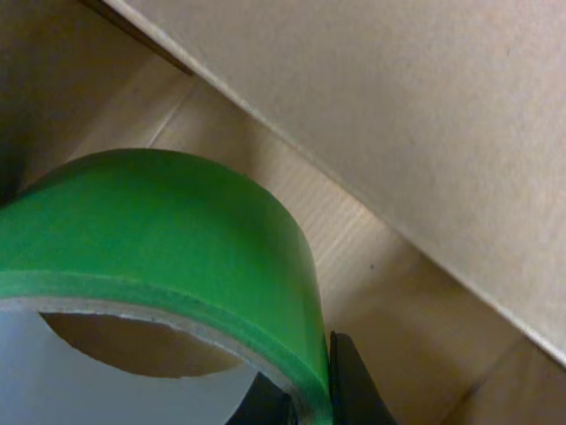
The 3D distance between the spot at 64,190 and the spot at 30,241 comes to 1.7 cm.
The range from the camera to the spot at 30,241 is 6.8 cm.
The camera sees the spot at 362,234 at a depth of 16.3 cm.
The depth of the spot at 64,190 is 8.2 cm.
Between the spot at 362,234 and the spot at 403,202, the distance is 9.1 cm.
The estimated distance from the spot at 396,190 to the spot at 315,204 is 8.9 cm.
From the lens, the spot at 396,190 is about 7.3 cm away.
